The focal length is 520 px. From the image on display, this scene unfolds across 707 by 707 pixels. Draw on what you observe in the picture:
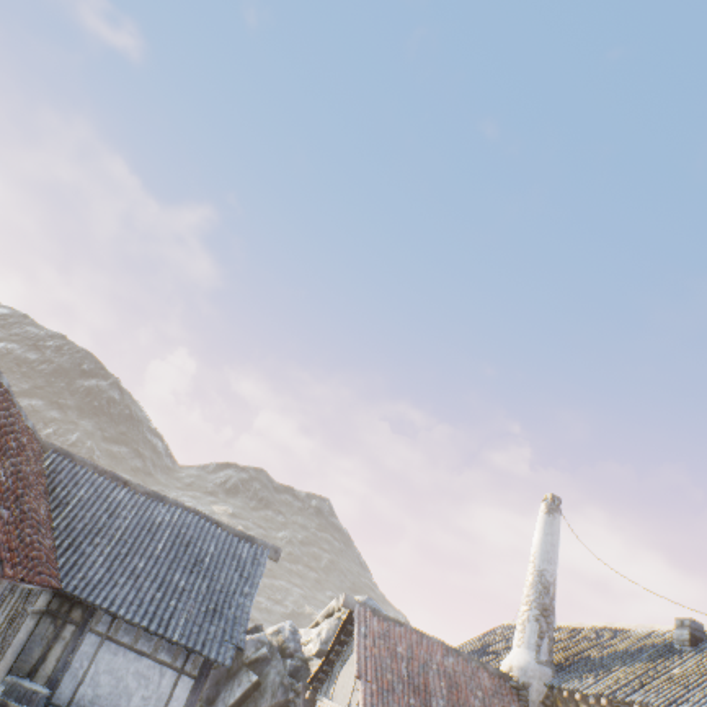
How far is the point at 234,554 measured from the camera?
1484cm

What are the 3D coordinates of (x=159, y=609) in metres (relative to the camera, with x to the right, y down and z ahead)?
(-4.67, 6.08, 12.28)

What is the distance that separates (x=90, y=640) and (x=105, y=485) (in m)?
4.00

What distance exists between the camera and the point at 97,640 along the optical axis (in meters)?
12.0

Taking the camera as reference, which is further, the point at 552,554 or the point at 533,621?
the point at 552,554

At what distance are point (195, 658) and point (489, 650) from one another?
14.4m

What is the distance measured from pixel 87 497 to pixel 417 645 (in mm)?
10705

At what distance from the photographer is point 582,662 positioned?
17.7 meters

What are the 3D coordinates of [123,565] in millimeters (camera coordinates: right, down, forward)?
(-5782, 5282, 12758)

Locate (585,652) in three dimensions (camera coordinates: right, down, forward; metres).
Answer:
(7.59, 9.95, 18.50)

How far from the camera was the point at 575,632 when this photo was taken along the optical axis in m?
21.1

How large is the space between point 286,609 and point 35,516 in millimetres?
74604

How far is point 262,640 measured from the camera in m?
22.5

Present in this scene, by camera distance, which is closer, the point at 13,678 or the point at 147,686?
the point at 13,678

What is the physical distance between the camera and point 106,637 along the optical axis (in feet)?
39.7

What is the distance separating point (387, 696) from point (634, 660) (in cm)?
774

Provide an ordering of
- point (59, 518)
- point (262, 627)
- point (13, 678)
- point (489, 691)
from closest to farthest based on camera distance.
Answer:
1. point (13, 678)
2. point (59, 518)
3. point (489, 691)
4. point (262, 627)

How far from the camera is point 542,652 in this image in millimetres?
17679

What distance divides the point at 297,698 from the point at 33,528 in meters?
15.2

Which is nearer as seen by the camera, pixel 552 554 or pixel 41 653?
pixel 41 653

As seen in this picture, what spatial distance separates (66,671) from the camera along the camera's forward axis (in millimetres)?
11577

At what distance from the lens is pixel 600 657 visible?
57.8ft

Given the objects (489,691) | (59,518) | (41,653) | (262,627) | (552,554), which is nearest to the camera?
(41,653)
